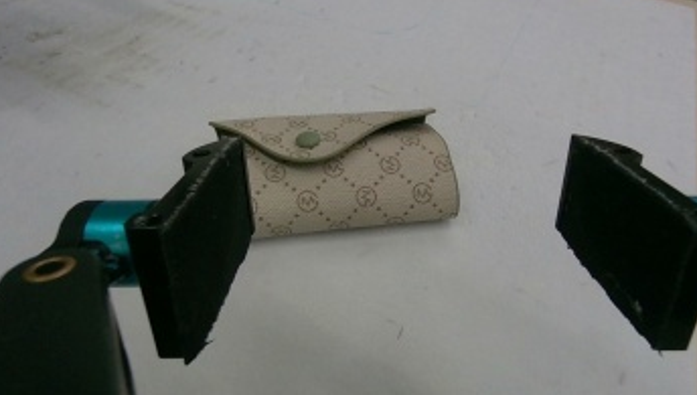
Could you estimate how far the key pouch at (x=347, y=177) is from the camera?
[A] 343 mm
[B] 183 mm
B
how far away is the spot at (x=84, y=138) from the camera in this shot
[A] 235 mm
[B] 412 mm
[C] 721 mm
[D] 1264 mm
A
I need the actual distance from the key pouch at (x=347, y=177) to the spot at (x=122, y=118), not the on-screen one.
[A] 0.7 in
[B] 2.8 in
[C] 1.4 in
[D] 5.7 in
D
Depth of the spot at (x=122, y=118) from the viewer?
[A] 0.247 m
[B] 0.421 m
A
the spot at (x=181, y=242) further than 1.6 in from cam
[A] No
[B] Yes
B
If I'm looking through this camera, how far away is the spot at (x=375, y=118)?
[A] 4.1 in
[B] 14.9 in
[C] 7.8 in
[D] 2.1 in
C
